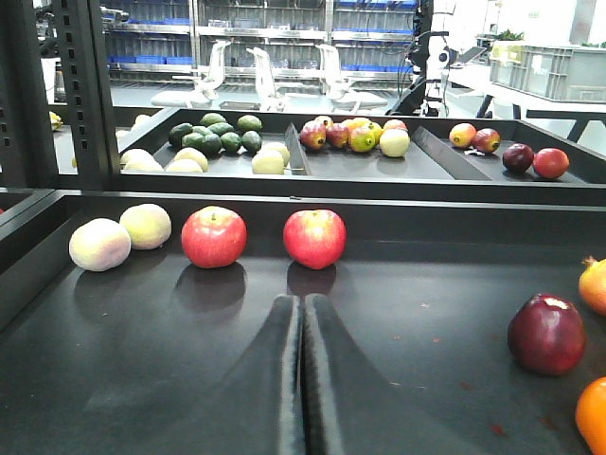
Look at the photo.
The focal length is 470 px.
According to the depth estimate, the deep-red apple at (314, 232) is 69.9 centimeters from the camera.
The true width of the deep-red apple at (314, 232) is 9.7 centimeters.
